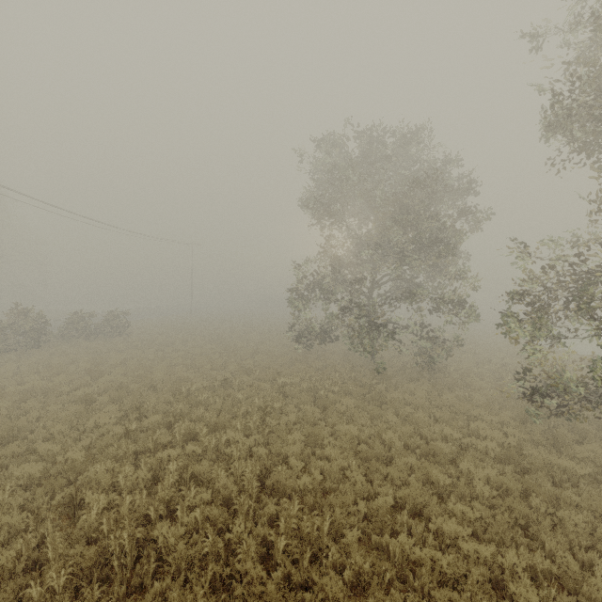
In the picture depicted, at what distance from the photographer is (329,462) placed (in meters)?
9.06

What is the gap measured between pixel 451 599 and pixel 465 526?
201 centimetres

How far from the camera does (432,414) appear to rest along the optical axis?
12164mm

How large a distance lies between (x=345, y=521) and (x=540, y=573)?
3.52m

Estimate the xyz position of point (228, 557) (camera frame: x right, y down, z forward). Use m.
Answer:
(-1.30, 4.59, 5.39)

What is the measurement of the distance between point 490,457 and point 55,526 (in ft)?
36.5

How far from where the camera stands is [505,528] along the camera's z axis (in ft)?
20.0

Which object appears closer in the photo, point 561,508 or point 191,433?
point 561,508

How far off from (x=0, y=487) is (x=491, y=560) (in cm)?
1077

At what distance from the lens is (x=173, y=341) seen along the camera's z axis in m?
26.3

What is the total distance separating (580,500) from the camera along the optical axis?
723 centimetres

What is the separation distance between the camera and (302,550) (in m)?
5.22

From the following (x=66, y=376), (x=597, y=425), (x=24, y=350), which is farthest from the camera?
(x=24, y=350)

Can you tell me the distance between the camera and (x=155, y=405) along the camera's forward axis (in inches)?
503

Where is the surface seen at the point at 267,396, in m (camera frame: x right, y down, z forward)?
(-1.40, 4.01, 12.65)

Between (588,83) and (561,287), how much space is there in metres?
5.58

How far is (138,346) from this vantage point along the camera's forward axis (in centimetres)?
2361

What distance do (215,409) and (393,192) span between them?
1315cm

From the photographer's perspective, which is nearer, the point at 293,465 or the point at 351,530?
the point at 351,530

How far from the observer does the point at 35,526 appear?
562 centimetres

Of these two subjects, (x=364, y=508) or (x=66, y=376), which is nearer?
(x=364, y=508)

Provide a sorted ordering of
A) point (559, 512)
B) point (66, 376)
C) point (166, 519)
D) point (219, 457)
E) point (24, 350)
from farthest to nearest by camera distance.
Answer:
point (24, 350)
point (66, 376)
point (219, 457)
point (559, 512)
point (166, 519)
